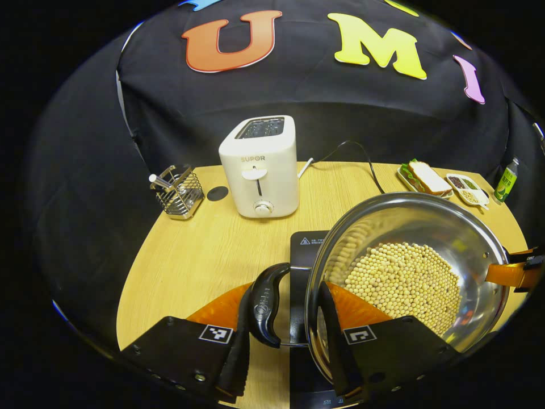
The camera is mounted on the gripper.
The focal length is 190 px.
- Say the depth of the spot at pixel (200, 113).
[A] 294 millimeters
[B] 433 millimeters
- B
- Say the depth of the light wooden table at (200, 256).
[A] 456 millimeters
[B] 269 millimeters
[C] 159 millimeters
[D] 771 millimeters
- B
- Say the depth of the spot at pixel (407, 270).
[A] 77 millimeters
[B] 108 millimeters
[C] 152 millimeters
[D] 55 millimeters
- C
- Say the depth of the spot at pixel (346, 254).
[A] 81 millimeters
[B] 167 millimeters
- B
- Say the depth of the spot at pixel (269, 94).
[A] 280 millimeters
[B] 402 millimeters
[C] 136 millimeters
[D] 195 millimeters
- B
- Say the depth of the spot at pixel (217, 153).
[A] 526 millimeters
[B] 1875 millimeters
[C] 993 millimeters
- A
